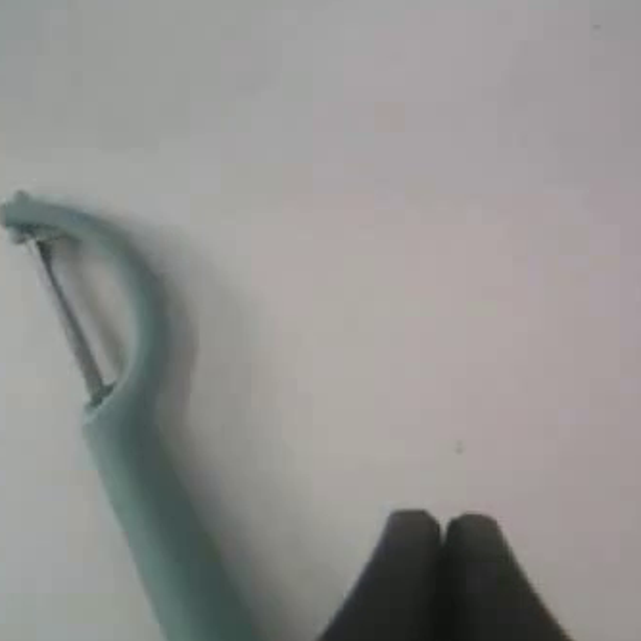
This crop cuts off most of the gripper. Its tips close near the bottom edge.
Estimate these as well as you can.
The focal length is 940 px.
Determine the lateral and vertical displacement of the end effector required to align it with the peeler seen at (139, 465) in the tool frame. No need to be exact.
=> 8 cm to the left, 4 cm down
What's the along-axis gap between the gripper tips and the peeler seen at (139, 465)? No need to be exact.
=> 13 cm
